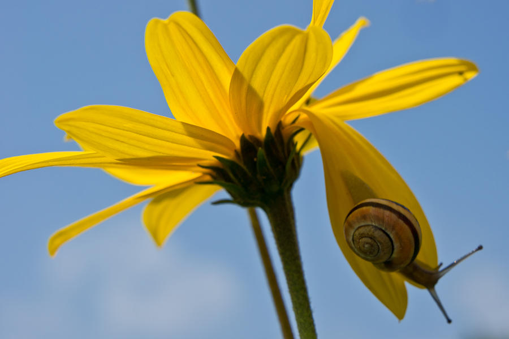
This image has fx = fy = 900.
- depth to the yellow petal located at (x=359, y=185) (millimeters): 162
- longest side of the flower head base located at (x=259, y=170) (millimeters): 20
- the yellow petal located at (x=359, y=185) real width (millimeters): 15
